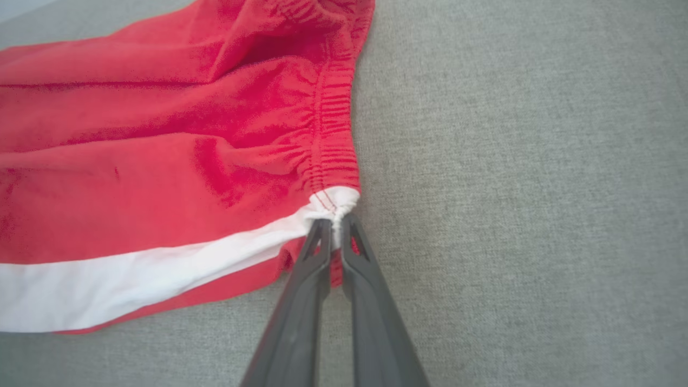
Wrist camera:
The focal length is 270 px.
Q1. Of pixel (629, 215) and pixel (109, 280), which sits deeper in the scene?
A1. Pixel (109, 280)

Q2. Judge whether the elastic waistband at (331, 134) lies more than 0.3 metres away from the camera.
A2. No

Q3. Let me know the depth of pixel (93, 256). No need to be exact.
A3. 0.14 metres

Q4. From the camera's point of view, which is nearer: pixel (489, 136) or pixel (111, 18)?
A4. Pixel (489, 136)

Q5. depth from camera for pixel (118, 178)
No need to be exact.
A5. 0.15 metres

